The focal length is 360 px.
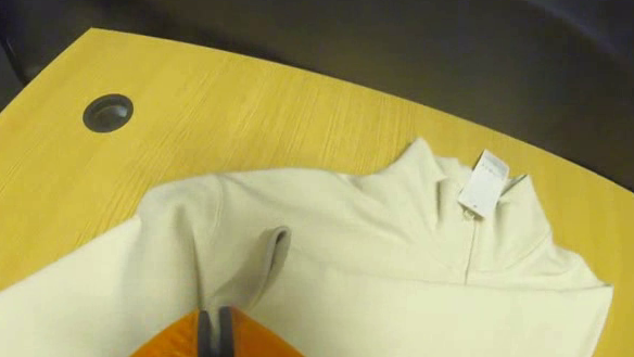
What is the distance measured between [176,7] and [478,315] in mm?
464

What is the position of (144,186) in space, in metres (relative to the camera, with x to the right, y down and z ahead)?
(-0.138, 0.008, 0.256)

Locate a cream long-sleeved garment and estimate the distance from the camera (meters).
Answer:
[410,301], 0.238 meters

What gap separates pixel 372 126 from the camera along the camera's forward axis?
0.334 m

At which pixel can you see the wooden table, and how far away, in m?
[30,191], 0.229 m

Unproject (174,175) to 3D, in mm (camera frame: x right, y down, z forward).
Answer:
(-116, -2, 267)

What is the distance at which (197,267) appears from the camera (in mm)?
213

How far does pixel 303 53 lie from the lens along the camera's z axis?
1.199ft

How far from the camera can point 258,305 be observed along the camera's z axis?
0.695ft

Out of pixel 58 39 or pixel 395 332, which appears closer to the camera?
pixel 395 332

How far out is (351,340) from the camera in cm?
21.6

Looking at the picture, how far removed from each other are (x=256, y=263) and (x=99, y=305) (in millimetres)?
115

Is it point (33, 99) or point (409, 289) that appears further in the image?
point (33, 99)

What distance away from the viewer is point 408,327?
0.229 meters

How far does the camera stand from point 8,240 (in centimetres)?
20.0

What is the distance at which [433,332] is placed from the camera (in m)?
0.230

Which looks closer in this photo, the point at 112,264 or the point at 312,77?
the point at 112,264

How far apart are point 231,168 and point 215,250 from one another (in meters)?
0.088

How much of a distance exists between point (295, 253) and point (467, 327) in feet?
0.523
